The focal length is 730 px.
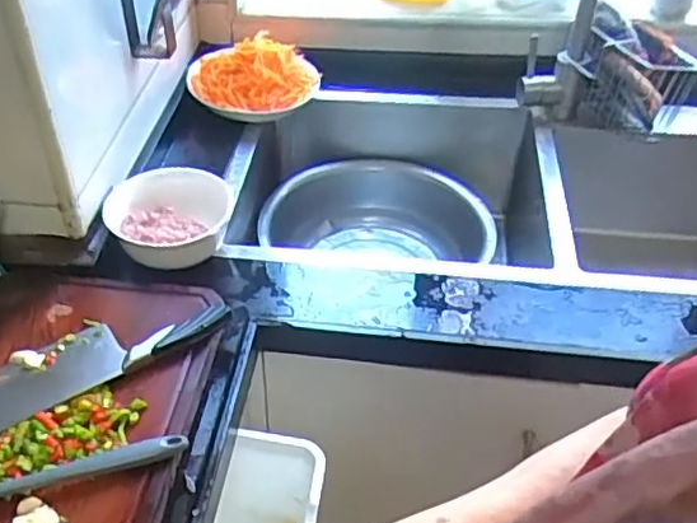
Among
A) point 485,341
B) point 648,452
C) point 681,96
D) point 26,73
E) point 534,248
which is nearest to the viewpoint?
point 648,452

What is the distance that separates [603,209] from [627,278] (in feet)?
1.010

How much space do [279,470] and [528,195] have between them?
706 mm

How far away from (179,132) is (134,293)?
40.0 cm

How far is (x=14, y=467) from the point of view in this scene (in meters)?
0.596

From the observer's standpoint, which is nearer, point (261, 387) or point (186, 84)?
point (261, 387)

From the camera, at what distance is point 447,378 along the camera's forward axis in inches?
31.62

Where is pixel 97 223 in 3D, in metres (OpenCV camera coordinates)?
(-0.290, -0.044, 0.828)

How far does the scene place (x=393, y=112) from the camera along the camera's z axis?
1.175 m

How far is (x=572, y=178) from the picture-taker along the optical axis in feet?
3.642

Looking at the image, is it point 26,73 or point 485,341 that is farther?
point 485,341

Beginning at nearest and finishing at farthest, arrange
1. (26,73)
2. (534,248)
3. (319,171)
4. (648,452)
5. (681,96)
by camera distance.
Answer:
(648,452) → (26,73) → (681,96) → (319,171) → (534,248)

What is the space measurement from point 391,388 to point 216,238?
267mm

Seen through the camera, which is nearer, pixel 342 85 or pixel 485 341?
pixel 485 341

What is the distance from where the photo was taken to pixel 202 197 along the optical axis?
914 mm

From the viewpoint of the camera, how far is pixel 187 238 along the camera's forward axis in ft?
2.760

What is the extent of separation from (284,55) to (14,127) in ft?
1.724

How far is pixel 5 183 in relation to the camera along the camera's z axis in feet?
2.483

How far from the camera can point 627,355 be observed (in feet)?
2.562

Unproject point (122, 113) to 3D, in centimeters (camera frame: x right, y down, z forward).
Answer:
(-31.8, -20.8, 102.2)

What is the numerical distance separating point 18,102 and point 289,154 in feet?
1.824

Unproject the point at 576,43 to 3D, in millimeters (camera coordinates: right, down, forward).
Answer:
(307, -295, 1072)

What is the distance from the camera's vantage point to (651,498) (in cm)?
27.9
